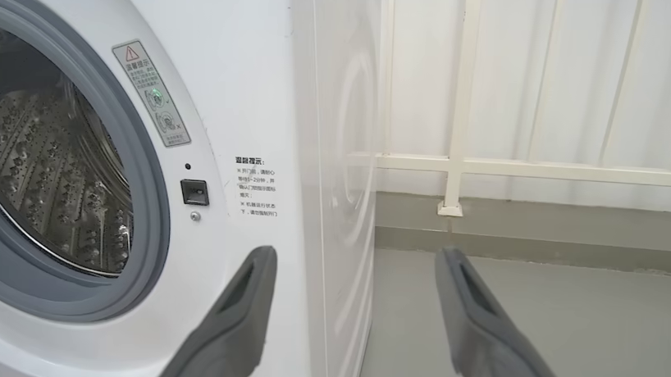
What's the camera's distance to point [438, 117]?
115.7 centimeters

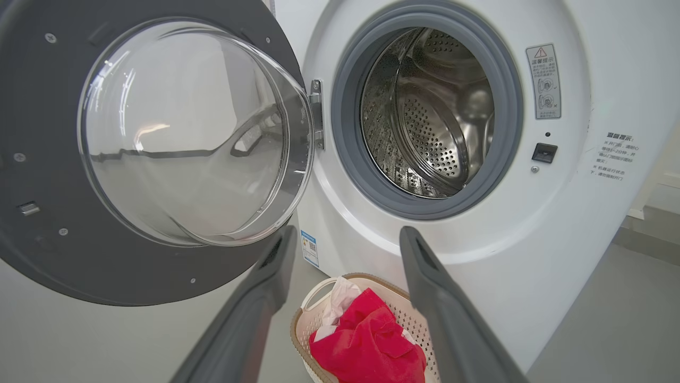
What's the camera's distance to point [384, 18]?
40.0 centimeters

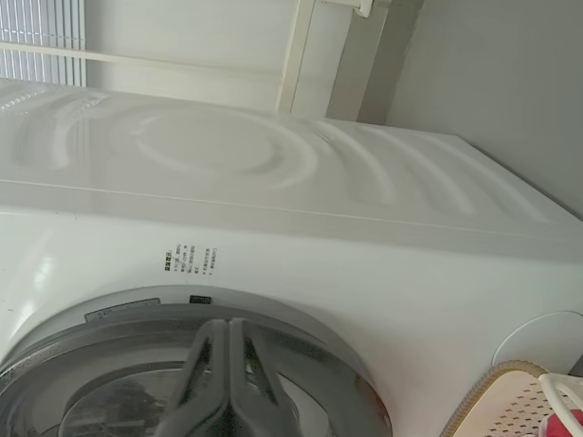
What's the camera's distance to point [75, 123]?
52.4 centimeters

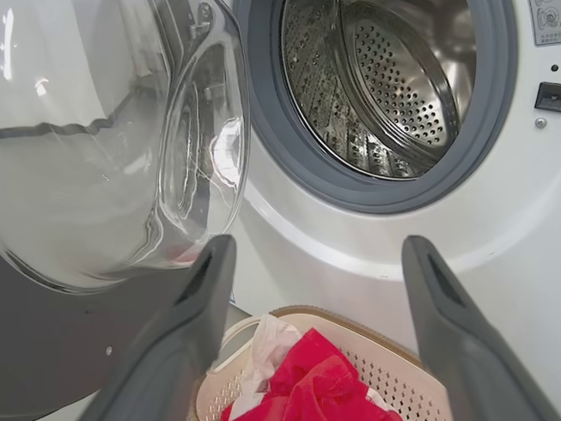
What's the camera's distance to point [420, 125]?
78.5 centimeters

